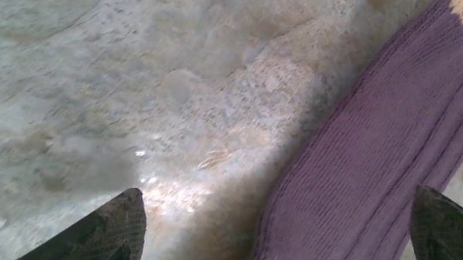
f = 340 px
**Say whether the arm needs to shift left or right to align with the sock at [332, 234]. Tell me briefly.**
Hmm, right.

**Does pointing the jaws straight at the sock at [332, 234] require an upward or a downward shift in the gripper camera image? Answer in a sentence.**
Move the hand down.

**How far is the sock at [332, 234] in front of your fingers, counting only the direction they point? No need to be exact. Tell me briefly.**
2 centimetres forward.

